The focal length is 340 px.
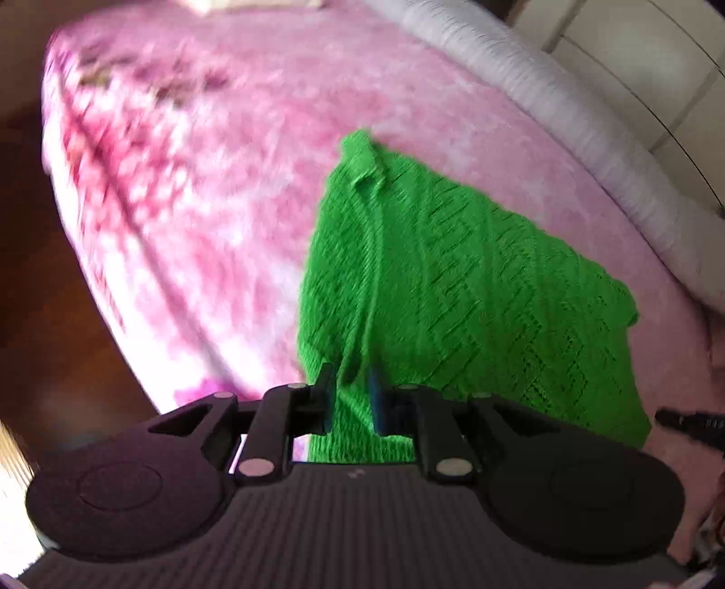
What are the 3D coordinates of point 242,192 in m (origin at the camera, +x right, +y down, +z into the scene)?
(-0.093, -0.079, 0.256)

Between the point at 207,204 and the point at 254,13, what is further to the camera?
the point at 254,13

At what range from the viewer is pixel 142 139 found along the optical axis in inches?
9.75

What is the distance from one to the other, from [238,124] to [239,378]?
252 millimetres

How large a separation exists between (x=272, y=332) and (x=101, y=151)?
0.792 feet

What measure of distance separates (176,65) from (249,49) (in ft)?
0.422

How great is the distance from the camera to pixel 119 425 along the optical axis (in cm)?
52.2

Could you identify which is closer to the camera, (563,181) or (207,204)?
(207,204)

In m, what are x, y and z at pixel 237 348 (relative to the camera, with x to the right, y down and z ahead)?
(-0.073, 0.037, 0.197)

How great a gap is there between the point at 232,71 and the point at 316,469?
46.0 cm

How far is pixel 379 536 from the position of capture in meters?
0.043

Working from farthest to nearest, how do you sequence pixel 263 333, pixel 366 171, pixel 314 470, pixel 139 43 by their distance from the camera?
1. pixel 139 43
2. pixel 366 171
3. pixel 263 333
4. pixel 314 470

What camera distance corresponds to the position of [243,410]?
0.089 m

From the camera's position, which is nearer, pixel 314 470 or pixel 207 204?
pixel 314 470

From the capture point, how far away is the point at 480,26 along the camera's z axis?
620mm

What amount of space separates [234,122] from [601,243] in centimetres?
56.1

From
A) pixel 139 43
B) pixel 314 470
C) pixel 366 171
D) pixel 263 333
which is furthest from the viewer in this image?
pixel 139 43

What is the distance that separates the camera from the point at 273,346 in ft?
0.671

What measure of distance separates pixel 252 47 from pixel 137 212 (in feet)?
1.219

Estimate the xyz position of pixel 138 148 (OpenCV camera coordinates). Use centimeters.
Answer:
(-19.8, -12.8, 24.1)

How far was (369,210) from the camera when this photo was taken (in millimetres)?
241

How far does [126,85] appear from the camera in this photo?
0.908 feet

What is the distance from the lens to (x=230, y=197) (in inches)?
9.81
